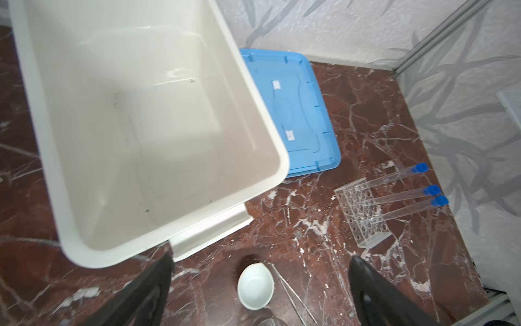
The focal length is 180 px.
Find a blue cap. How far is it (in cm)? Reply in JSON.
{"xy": [440, 200], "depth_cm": 31.8}
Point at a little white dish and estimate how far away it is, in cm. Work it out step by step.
Position in the image: (256, 287)
Opposite edges: (237, 285), (273, 287)
Size in pixels = √((273 - 237)² + (287 - 285)²) = 36 px
Physical size ≈ 6.6 cm
Distance = focal length · physical size / size in pixels = 180 · 6.6 / 36 = 33.0 cm
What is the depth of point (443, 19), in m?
0.57
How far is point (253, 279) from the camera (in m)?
0.33
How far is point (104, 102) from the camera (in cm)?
32.2
